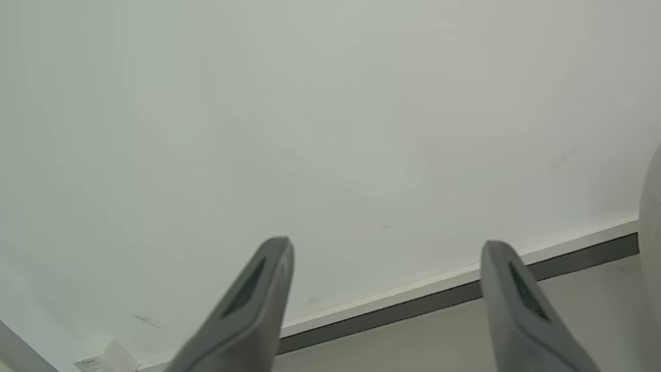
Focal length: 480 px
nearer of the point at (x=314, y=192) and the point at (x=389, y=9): The point at (x=389, y=9).
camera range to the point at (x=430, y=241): 29.7 inches.
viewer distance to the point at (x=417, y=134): 26.5 inches.
